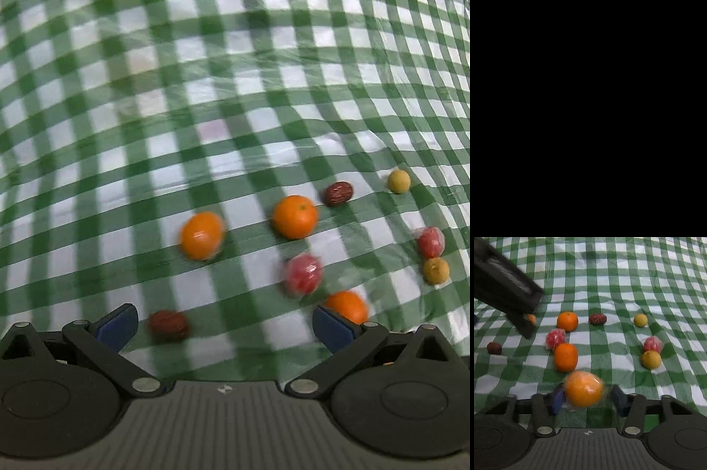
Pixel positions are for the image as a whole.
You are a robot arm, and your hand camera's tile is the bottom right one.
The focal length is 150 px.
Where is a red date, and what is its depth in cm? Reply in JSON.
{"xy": [597, 319], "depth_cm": 26.3}
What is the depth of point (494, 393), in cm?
14.7
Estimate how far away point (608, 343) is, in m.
0.225
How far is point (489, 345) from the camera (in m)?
0.208
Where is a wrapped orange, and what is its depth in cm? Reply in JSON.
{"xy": [583, 389], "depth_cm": 13.4}
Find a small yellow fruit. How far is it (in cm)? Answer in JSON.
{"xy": [640, 320], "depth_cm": 26.3}
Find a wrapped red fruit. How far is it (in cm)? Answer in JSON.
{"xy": [555, 338], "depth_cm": 20.7}
